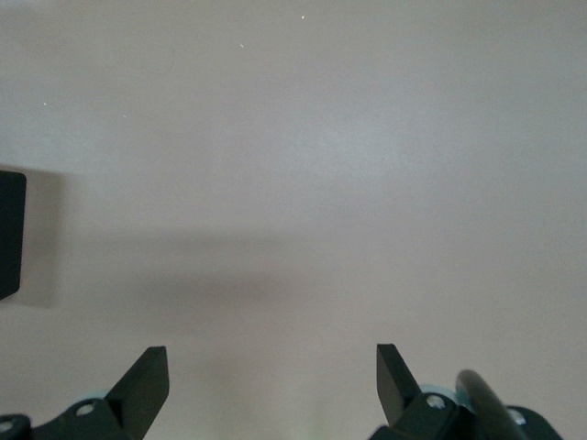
(1) Range to the surface at (115, 271)? I need it in centimetres.
Solution: The depth is 66.0 centimeters.
(2) Give me the direct distance from the surface at (533, 408) to the surface at (296, 193). I need it in centimetres.
Solution: roughly 61.6 centimeters
(3) Please tell me the depth of the surface at (326, 353) as seen from the camera. I need it in centimetres.
Solution: The surface at (326, 353) sits about 67.2 centimeters away.
(4) From the camera, how far is the surface at (47, 106)? I need it in centimetres.
Solution: Estimated at 63.0 centimeters.
